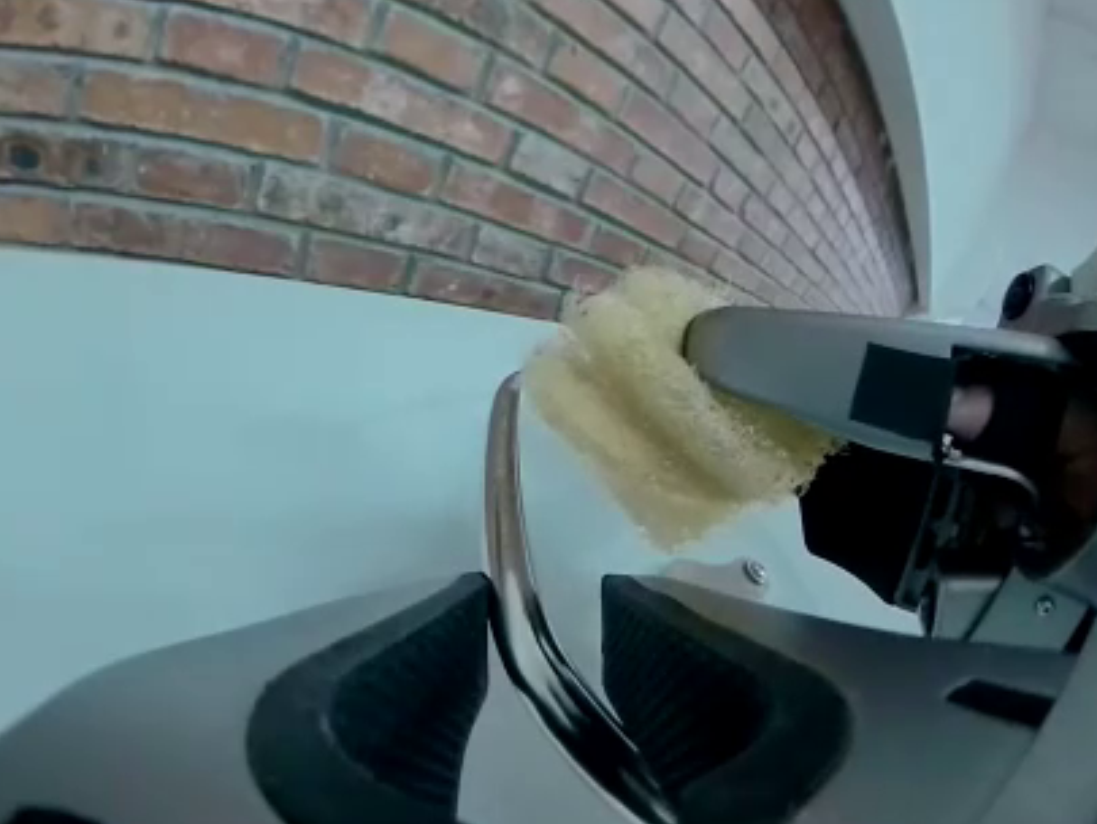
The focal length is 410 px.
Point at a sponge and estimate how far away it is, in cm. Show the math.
Position in the image: (683, 456)
Edges: (590, 297), (748, 507)
Apparent size = sqrt((748 - 590)^2 + (507 - 297)^2) = 263 px
Real size: about 8.9 cm
Distance = focal length * real size / apparent size = 410 * 8.9 / 263 = 13.9 cm
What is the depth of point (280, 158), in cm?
31.6
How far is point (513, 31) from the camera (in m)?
0.35
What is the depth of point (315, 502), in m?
0.17
